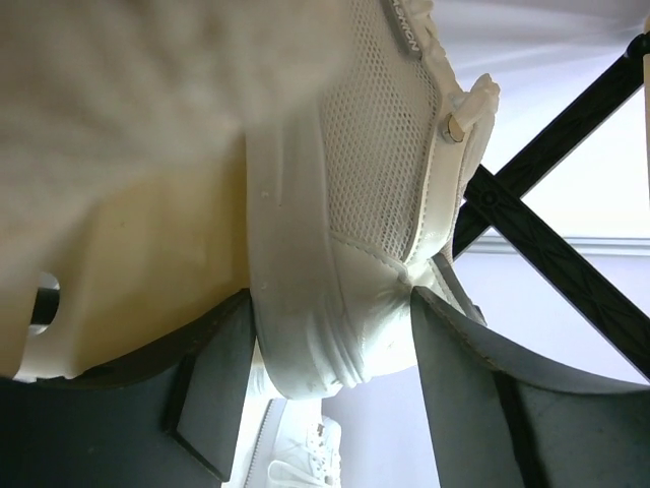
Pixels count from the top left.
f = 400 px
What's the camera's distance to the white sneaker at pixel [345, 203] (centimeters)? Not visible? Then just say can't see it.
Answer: Around 12.1 cm
